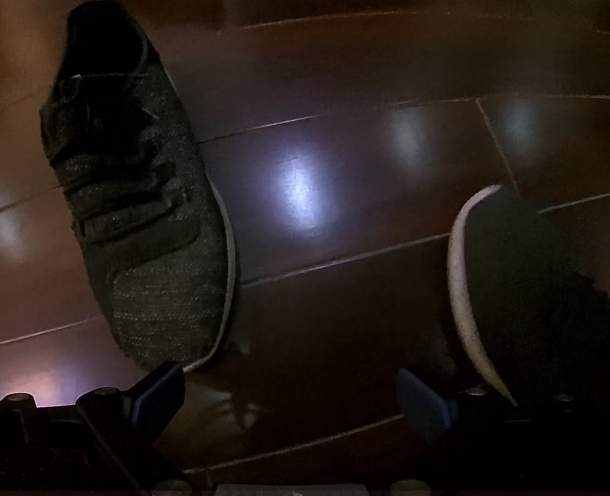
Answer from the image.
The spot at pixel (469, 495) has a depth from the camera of 0.05 meters.
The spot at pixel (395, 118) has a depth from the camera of 0.32 meters.
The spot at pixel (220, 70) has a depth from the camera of 0.32 meters.
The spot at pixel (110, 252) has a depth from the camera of 0.22 meters.
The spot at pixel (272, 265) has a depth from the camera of 0.28 meters.
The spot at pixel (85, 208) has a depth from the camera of 0.21 meters.
